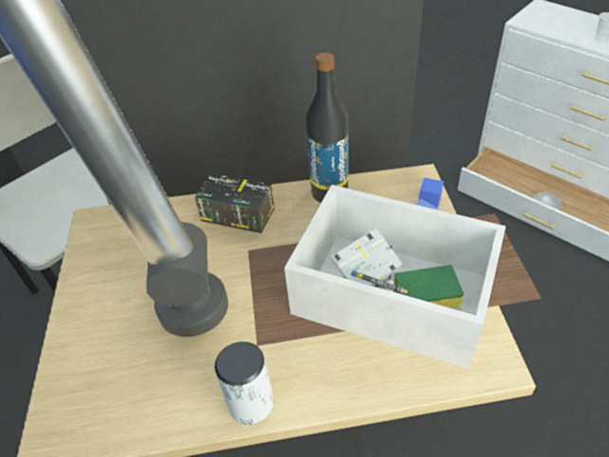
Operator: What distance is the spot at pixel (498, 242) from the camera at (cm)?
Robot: 84.2 cm
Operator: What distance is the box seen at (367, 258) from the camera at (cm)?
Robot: 86.3 cm
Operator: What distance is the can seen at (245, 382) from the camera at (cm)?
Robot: 70.7 cm
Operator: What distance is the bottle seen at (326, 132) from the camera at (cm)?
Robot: 97.2 cm
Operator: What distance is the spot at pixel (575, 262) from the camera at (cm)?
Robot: 210.9 cm
